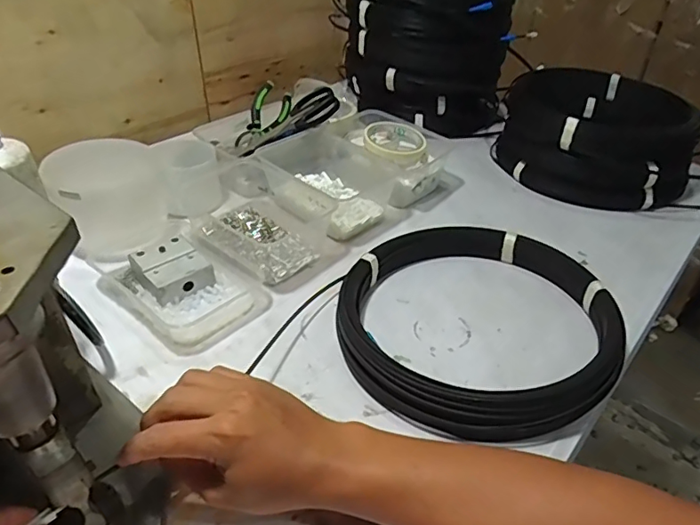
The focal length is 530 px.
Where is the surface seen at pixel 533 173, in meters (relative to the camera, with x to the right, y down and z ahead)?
(0.272, -0.131, 0.763)

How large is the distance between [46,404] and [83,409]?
13.9 centimetres

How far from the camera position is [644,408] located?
1304 millimetres

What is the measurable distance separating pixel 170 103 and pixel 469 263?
665mm

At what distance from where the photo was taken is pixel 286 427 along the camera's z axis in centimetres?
36.0

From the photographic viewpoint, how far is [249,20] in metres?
1.046

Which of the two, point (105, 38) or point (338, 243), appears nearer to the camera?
point (338, 243)

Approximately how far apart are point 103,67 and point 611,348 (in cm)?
85.7

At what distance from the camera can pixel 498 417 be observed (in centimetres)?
42.2

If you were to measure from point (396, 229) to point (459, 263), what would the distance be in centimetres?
10.0

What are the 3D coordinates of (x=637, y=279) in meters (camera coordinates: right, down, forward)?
(0.361, 0.022, 0.636)

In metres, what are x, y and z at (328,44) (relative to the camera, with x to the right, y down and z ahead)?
(-0.045, -0.485, 1.179)

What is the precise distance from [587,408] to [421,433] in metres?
0.148

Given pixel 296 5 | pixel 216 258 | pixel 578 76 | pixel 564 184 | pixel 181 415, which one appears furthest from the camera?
pixel 296 5

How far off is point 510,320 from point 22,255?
1.432ft

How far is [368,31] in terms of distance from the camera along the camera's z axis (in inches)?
32.83

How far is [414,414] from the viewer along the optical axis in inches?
17.74

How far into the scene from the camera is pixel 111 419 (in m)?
0.447

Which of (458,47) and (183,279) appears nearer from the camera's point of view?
(183,279)

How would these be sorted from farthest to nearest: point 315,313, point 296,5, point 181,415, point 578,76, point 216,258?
point 296,5, point 578,76, point 216,258, point 315,313, point 181,415

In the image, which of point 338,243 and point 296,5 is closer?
point 338,243

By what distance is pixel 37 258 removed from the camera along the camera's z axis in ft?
0.904

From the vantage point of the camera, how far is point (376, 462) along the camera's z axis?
356mm
